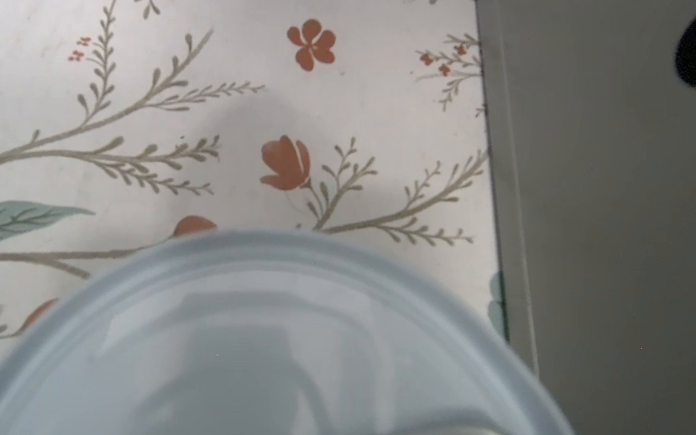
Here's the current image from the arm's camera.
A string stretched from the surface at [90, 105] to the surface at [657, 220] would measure 14 centimeters.
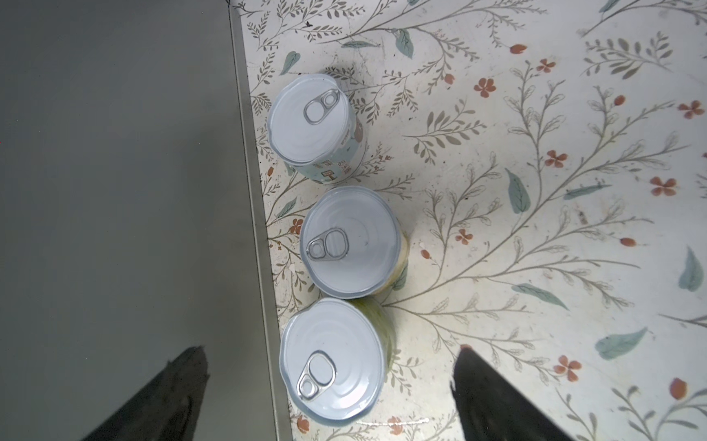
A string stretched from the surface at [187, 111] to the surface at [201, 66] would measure 6 centimeters.
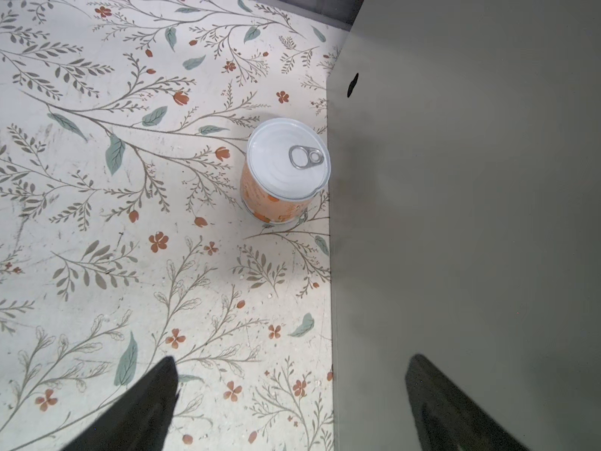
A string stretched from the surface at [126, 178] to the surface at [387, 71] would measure 24 centimeters.
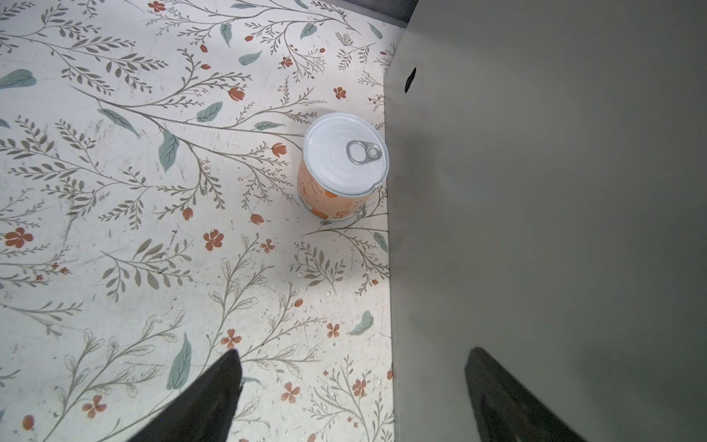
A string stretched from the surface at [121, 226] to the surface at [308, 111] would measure 20 centimeters.
